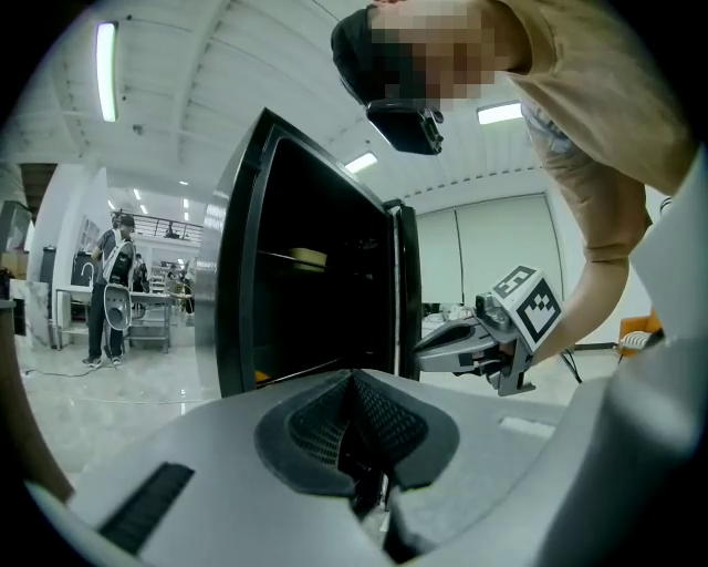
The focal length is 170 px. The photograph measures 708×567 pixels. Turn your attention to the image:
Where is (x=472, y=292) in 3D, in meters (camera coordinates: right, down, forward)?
(2.229, 0.110, 2.726)

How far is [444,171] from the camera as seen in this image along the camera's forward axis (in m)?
2.267

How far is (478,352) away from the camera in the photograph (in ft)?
0.518

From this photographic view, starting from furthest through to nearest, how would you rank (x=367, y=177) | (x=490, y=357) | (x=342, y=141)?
(x=367, y=177) > (x=342, y=141) > (x=490, y=357)

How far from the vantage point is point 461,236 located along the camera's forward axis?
2800mm

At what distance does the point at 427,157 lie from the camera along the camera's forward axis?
204.3 cm

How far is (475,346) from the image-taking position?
0.526 ft

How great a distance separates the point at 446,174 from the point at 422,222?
3.515 feet

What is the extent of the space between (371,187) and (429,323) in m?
2.864

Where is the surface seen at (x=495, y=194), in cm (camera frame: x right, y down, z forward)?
(250.2, -163.6, 220.1)

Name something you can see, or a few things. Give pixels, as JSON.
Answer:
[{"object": "person", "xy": [110, 250]}]

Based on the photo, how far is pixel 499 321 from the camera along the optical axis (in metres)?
0.158

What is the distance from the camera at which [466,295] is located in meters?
2.804

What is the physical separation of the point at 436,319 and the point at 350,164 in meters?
3.006

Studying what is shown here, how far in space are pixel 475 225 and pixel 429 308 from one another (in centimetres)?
185.4

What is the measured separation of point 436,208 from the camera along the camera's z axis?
2890 mm

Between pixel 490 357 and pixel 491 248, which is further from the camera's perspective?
pixel 491 248

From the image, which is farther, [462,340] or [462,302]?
[462,302]
